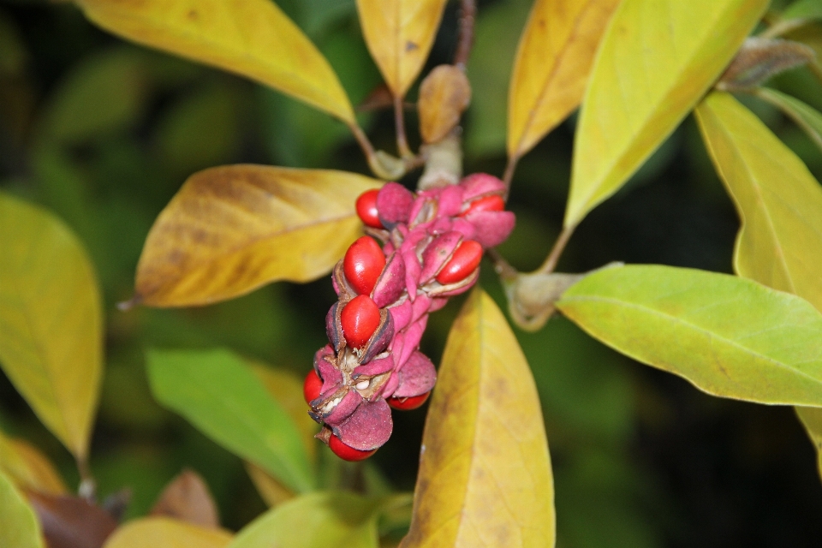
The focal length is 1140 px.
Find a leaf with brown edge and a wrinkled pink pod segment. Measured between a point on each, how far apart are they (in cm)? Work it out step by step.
Leaf with brown edge: at (247, 233), depth ≈ 24.2 cm
Wrinkled pink pod segment: at (366, 426), depth ≈ 17.6 cm
Gap in the image plane ≈ 4.3 cm
Depth gap = 24.2 − 17.6 = 6.6 cm
Distance = √(gap in the image plane² + depth gap²) = √(4.3² + 6.6²) = 7.9 cm
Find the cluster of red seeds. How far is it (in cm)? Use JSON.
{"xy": [396, 305], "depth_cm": 18.7}
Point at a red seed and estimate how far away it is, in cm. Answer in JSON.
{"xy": [363, 265], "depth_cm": 18.1}
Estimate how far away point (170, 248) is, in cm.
24.1
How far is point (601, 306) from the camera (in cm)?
21.9
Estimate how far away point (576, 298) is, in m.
0.225
